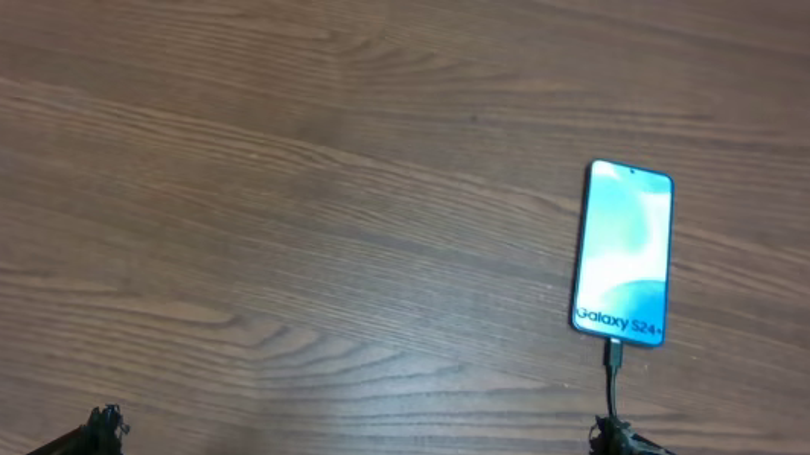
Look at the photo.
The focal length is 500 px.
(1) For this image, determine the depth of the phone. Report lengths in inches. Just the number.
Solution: 15.8
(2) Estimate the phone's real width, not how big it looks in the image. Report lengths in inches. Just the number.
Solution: 3.0
